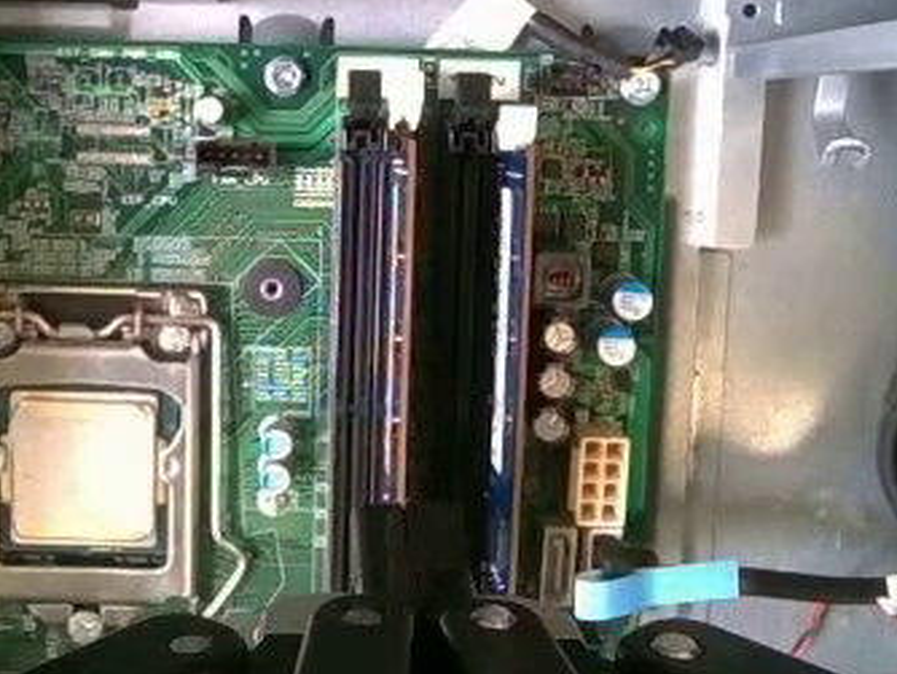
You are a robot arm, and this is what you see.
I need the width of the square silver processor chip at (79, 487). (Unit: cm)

3.0 centimetres

